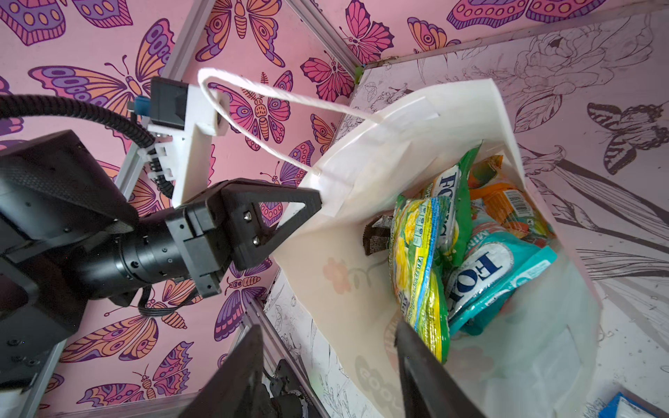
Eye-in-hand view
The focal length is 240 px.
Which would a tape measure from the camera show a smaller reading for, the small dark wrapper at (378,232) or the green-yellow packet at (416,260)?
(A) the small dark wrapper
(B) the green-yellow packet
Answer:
(B)
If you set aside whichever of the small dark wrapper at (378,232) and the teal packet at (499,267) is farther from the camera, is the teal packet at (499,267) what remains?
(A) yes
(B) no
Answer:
(A)
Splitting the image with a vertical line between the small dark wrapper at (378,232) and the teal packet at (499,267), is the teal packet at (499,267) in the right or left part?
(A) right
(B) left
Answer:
(A)
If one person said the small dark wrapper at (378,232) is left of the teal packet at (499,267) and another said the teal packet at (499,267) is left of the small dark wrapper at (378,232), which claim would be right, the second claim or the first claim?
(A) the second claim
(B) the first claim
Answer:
(B)
